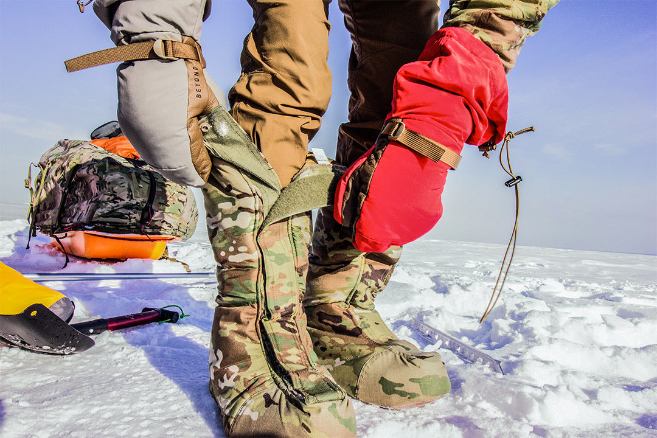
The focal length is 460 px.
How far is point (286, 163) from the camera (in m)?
0.67
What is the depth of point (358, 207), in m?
0.63
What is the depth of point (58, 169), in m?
1.70
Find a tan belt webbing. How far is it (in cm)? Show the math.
Location: (137, 54)
Endpoints: (64, 62), (196, 47)
Span in the image = √((196 − 64)² + (62 − 47)²) = 133 px
True span ≈ 17.0 cm
Depth = focal length × true span ÷ span in the image = 460 × 17.0 ÷ 133 = 58.8 cm
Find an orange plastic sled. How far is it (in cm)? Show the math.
Location: (110, 244)
Endpoints: (52, 243), (174, 239)
Span in the image = √((174 − 52)² + (243 − 239)²) = 122 px
True span ≈ 46.8 cm
Depth = focal length × true span ÷ span in the image = 460 × 46.8 ÷ 122 = 176.5 cm
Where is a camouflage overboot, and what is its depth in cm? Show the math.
Location: (362, 324)
Endpoints: (315, 224), (406, 405)
Span in the image = √((406 − 315)² + (405 − 224)²) = 203 px
True span ≈ 34.0 cm
Depth = focal length × true span ÷ span in the image = 460 × 34.0 ÷ 203 = 77.0 cm
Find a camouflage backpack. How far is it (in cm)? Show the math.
Location: (106, 195)
Endpoints: (25, 180), (198, 213)
Span in the image = √((198 − 25)² + (213 − 180)²) = 176 px
True span ≈ 64.7 cm
Depth = focal length × true span ÷ span in the image = 460 × 64.7 ÷ 176 = 169.1 cm
